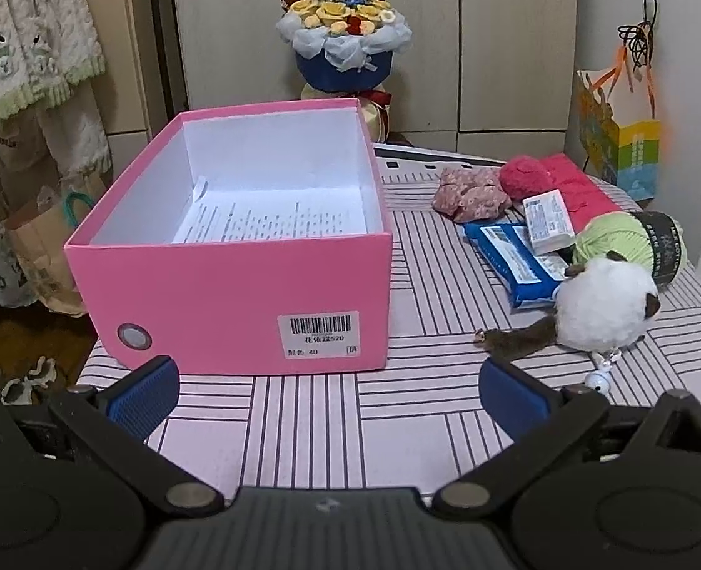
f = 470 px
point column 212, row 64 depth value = 1.038 m
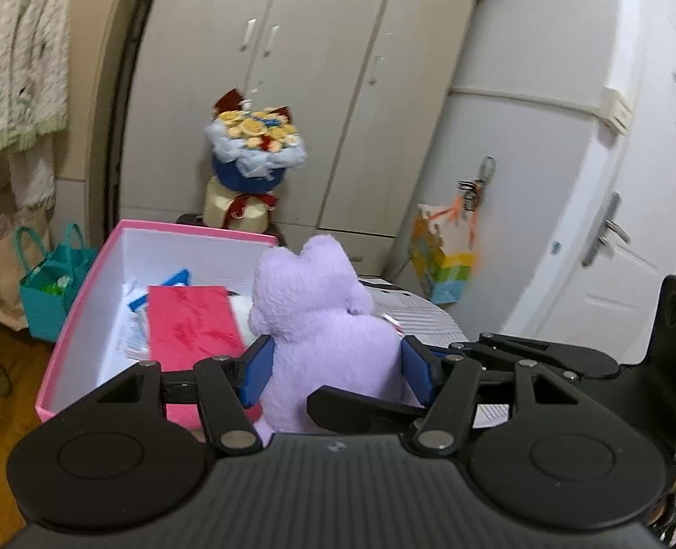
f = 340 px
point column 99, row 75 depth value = 0.750 m
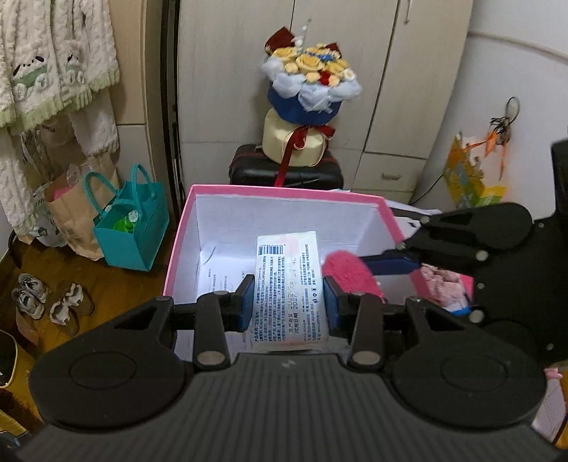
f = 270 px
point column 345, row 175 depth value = 1.097 m
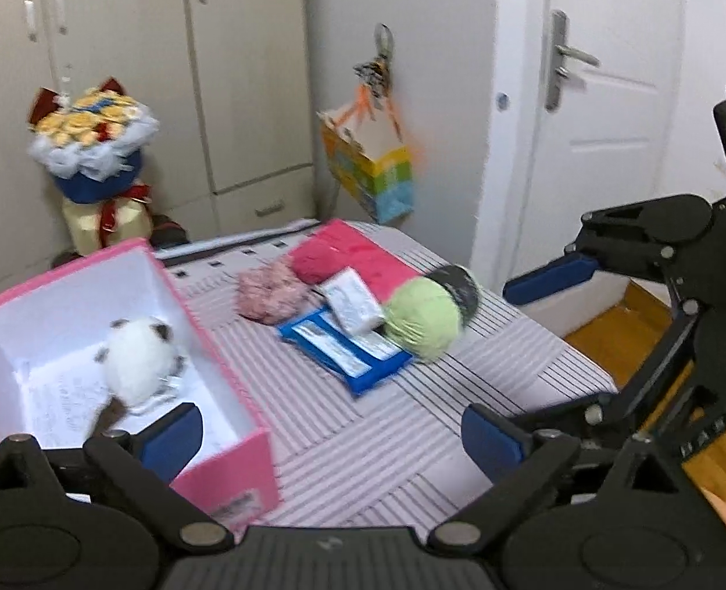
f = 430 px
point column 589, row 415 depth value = 0.150 m
